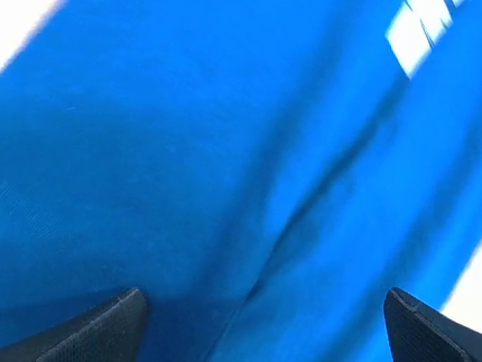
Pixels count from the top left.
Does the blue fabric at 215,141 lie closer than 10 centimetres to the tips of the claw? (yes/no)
yes

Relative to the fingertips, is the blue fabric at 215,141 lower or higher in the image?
higher

